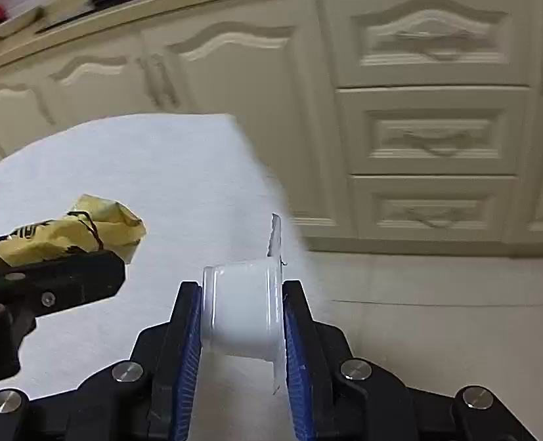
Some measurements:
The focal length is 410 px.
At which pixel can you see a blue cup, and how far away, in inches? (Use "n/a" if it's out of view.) n/a
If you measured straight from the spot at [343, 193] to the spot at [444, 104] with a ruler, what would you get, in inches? 13.1 in
